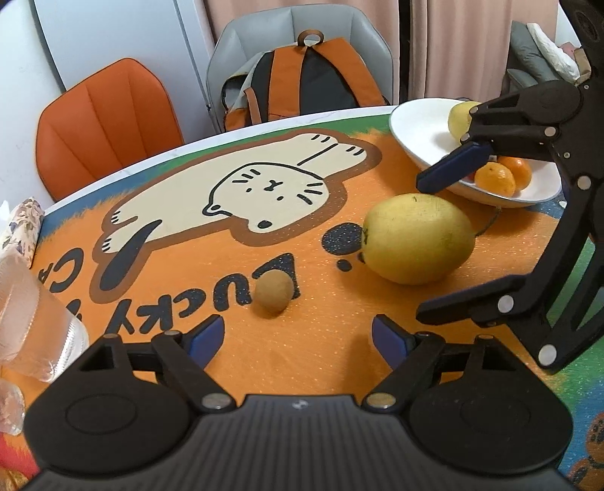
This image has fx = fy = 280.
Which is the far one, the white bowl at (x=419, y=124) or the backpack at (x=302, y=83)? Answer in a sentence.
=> The more distant is the backpack.
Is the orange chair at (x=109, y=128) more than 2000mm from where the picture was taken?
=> No.
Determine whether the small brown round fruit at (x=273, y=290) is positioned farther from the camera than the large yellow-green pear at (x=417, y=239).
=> Yes.
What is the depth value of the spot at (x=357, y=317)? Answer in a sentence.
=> It's roughly 185mm from the lens.
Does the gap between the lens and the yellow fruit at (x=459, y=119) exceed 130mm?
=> Yes.
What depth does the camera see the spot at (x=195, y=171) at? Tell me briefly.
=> Around 324mm.
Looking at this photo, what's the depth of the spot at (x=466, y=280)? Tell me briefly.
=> Roughly 187mm.
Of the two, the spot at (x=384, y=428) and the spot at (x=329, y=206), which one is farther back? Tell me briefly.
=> Probably the spot at (x=329, y=206).
